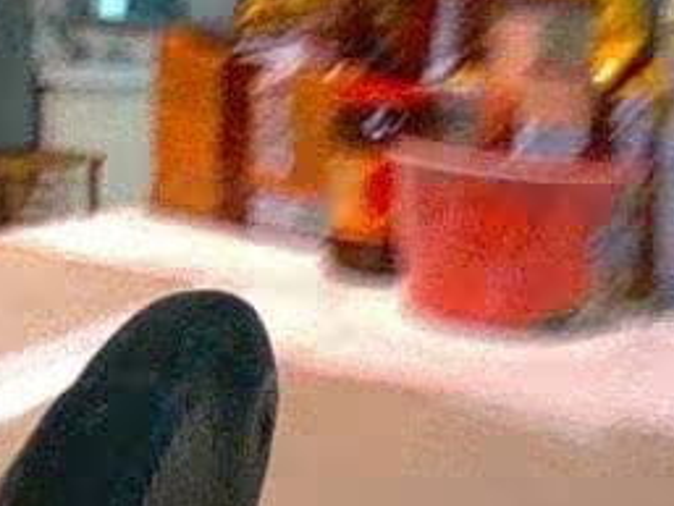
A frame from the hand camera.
which farther the surface at (352, 407) or the surface at (287, 302) ... surface at (287, 302)
z offset the surface at (263, 182) from the surface at (491, 297) (millimetres) ... 188
distance between the surface at (360, 155) and the surface at (263, 182) (millimetres) ... 114
measured depth of the surface at (554, 61) (millimetres) ... 474
distance from camera to the surface at (420, 197) (millimetres) ... 509
the surface at (360, 155) camera range (millimetres) ... 587
